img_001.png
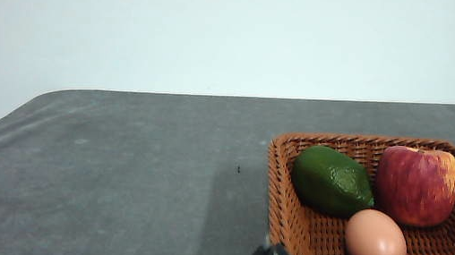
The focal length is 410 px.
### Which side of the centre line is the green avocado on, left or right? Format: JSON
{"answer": "right"}

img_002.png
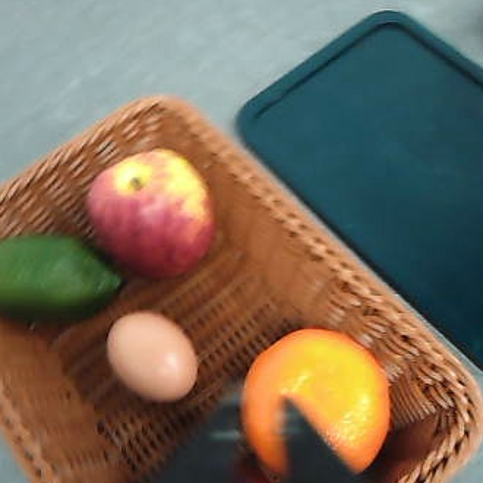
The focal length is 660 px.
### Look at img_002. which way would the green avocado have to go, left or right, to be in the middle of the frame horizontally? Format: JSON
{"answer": "right"}

